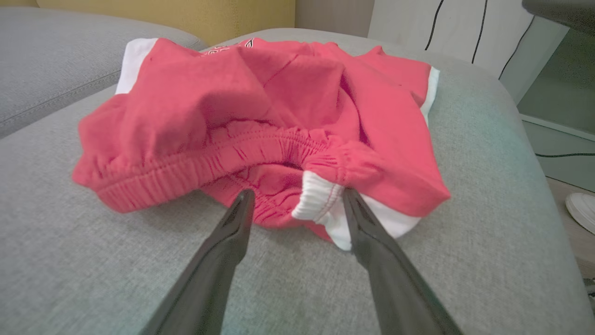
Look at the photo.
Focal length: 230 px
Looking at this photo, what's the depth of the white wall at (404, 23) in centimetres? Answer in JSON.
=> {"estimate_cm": 83}
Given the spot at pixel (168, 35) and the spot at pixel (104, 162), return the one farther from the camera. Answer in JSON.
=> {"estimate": "spot at pixel (168, 35)"}
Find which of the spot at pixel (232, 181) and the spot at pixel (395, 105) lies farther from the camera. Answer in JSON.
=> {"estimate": "spot at pixel (395, 105)"}
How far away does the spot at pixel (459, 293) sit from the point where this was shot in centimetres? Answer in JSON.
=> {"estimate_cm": 11}
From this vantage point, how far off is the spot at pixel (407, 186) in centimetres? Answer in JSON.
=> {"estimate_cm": 11}
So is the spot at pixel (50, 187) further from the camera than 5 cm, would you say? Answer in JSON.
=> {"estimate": true}
